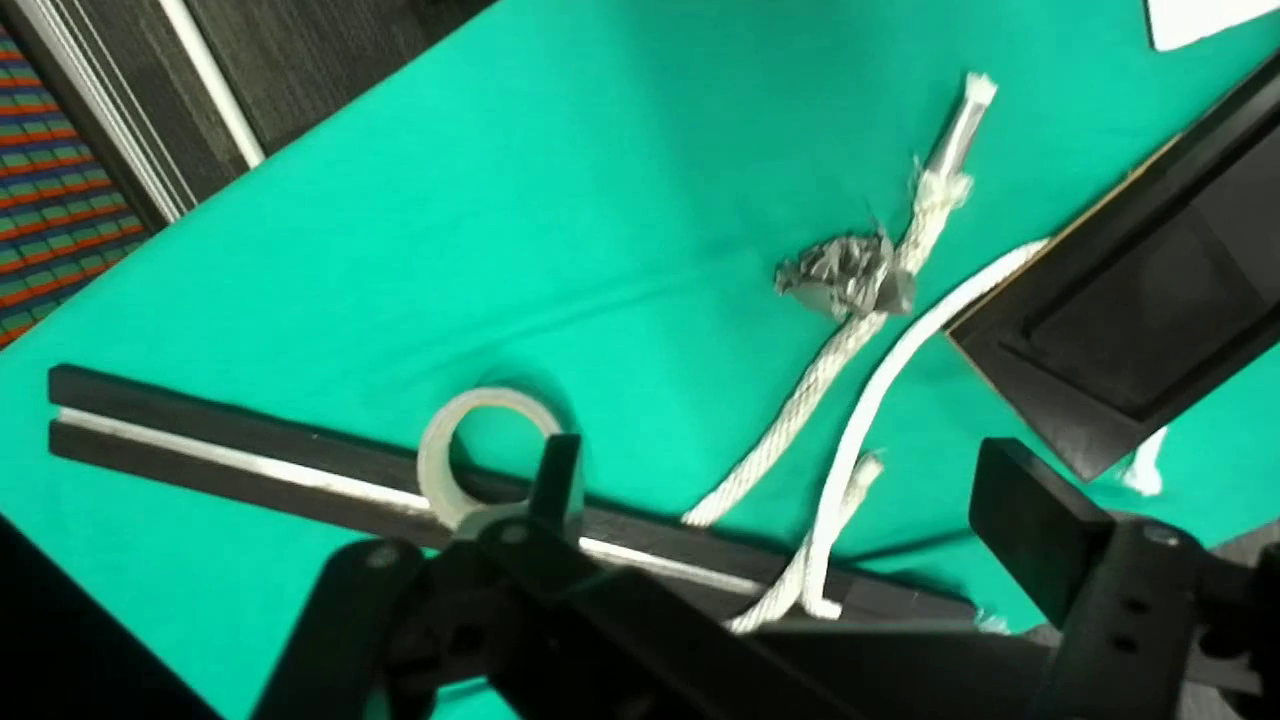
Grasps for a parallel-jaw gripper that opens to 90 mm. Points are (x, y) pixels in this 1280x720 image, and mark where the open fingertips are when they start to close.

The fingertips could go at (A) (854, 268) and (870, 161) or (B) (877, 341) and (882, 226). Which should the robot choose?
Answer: B

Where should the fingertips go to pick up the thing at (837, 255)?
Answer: [[827, 231], [859, 341]]

